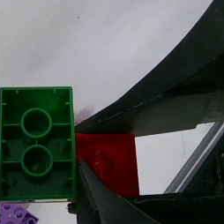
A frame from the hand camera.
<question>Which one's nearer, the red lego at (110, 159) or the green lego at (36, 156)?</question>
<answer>the green lego</answer>
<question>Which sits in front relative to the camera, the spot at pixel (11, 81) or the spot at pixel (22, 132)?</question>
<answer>the spot at pixel (22, 132)</answer>
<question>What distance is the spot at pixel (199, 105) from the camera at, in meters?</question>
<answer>~0.148 m</answer>
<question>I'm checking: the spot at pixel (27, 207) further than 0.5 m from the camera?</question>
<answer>no</answer>
